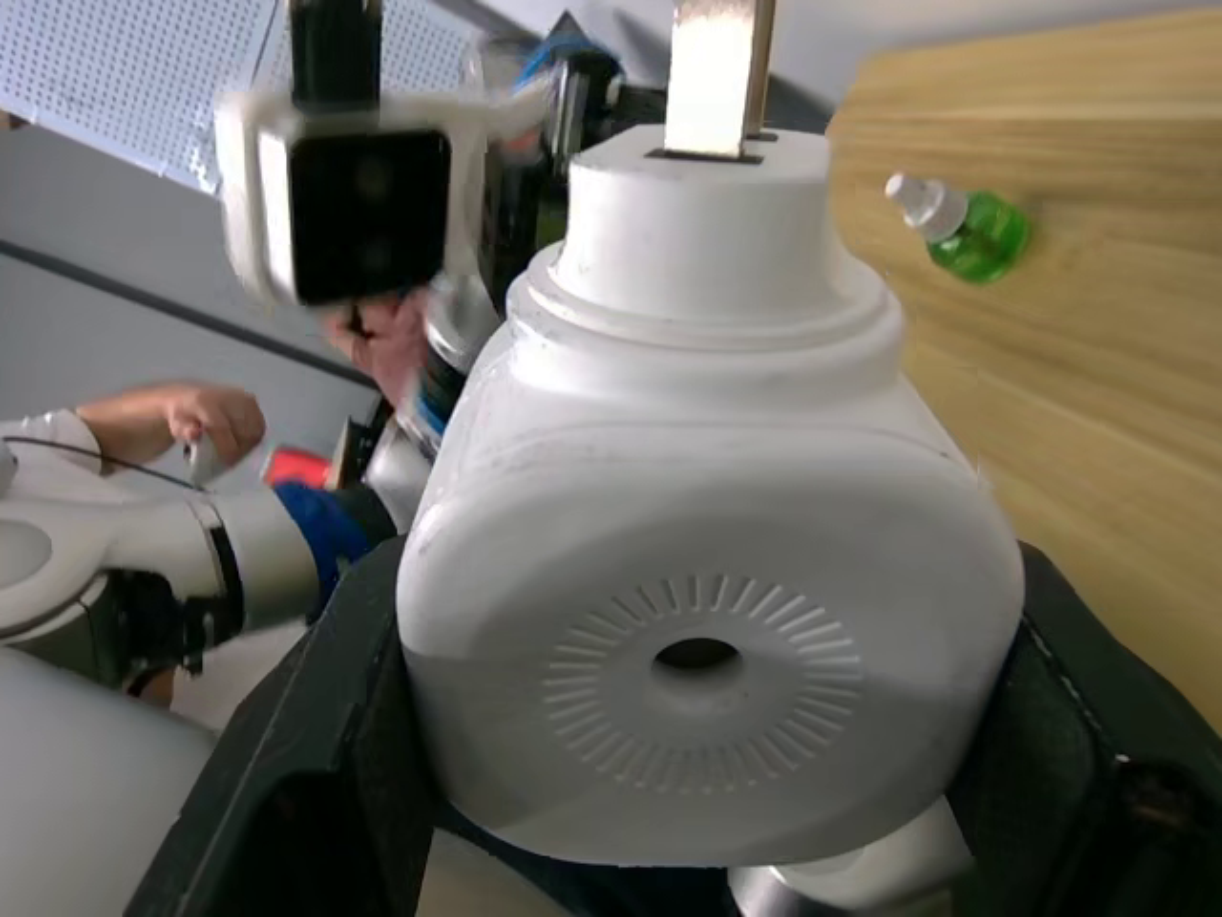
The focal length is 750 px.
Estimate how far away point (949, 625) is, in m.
0.07
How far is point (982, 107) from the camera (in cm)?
46.1
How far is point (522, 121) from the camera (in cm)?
17.9
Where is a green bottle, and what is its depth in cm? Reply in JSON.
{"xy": [978, 234], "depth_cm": 38.9}
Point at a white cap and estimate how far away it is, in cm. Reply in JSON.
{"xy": [936, 209], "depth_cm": 38.0}
